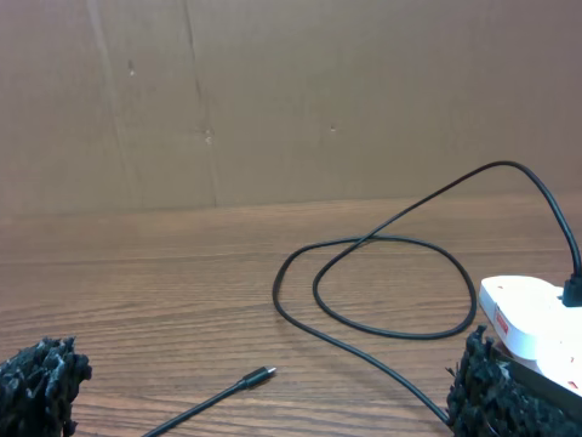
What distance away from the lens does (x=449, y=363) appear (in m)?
0.329

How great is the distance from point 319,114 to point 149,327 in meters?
0.378

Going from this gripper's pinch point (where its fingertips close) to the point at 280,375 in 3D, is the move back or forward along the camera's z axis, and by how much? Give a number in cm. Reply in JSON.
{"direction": "forward", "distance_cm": 23.2}

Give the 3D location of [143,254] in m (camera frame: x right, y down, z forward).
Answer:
(-0.202, 0.049, 0.528)

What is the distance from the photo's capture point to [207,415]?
0.972 feet

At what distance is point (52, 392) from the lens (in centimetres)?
8.1

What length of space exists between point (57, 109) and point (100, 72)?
100 mm

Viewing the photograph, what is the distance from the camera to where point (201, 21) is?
542 mm

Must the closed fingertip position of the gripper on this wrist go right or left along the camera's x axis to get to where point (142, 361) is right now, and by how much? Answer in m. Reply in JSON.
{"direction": "left", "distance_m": 0.130}

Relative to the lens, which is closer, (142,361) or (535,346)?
(535,346)

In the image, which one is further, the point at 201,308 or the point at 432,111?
the point at 432,111

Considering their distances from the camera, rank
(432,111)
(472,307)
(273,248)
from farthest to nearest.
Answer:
(432,111)
(273,248)
(472,307)

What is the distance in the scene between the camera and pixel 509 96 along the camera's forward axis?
0.566 meters

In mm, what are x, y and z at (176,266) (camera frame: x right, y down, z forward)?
(-146, 61, 492)

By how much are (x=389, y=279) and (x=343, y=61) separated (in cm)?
31.3

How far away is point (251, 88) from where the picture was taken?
1.893 feet

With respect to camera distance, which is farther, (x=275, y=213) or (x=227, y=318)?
(x=275, y=213)

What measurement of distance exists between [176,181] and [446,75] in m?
0.438

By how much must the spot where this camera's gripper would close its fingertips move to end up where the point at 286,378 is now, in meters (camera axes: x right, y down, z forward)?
(0.002, 0.097, 0.230)

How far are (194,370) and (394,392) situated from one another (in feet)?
0.544

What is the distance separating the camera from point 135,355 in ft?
1.172

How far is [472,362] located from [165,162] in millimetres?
606

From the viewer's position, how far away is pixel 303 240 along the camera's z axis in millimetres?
528

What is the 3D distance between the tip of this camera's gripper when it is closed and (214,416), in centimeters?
23.8

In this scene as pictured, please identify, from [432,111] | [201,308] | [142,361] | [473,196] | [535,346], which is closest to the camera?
[535,346]

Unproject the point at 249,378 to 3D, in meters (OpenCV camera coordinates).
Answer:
(-0.035, 0.130, 0.320)

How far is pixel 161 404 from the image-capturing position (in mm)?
306
